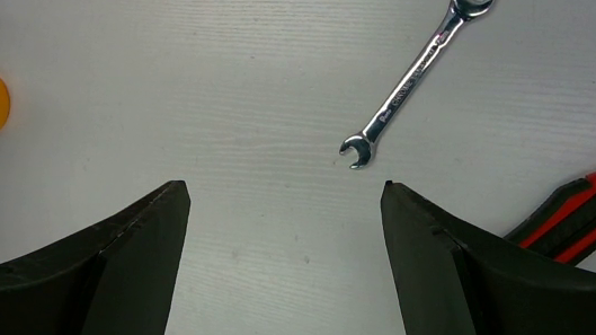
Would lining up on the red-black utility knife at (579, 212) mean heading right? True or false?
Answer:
true
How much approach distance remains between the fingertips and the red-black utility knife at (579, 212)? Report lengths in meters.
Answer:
0.037 m
